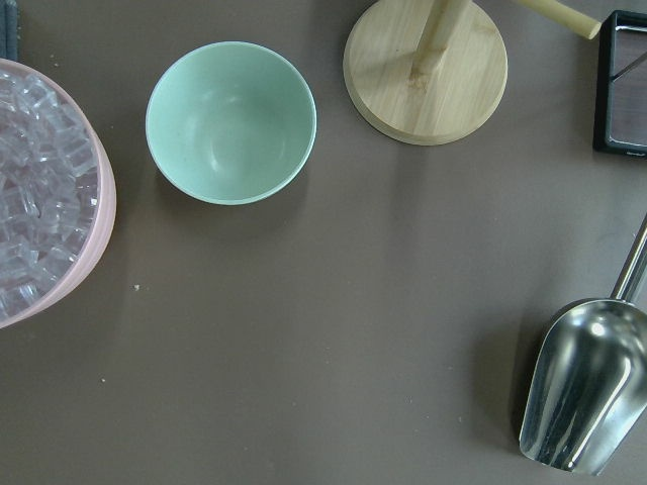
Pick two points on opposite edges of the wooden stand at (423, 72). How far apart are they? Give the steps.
Actual size ≈ 14.8 cm
Edge pixels: (344, 72), (506, 72)
Size in the image = 506 - 344 = 162 px
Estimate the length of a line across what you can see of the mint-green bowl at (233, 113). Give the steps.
Actual size ≈ 13.4 cm
Edge pixels: (146, 123), (315, 123)
Size in the image = 315 - 146 = 169 px
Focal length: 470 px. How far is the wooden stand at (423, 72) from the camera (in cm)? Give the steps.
Depth = focal length * actual size / size in the image = 470 * 14.8 / 162 = 42.9 cm
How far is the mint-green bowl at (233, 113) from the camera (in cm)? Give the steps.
Depth = focal length * actual size / size in the image = 470 * 13.4 / 169 = 37.3 cm
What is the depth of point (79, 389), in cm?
39.5
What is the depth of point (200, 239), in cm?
41.4
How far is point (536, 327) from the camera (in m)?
0.407
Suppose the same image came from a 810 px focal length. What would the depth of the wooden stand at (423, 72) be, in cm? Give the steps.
Depth = focal length * actual size / size in the image = 810 * 14.8 / 162 = 74.0 cm
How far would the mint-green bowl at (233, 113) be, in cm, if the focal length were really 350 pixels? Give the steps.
Depth = focal length * actual size / size in the image = 350 * 13.4 / 169 = 27.8 cm
